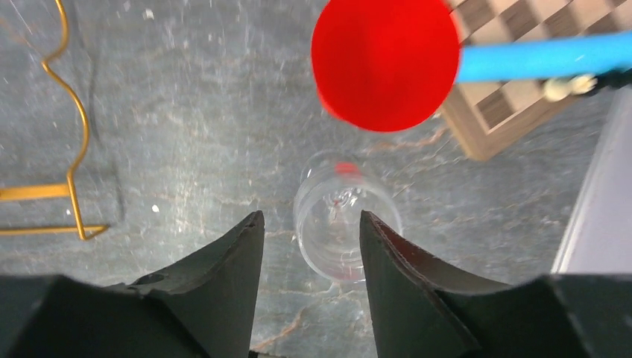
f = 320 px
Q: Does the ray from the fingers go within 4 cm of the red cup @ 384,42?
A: no
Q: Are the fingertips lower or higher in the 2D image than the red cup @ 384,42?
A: lower
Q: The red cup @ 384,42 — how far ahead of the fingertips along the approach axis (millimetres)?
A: 91 mm
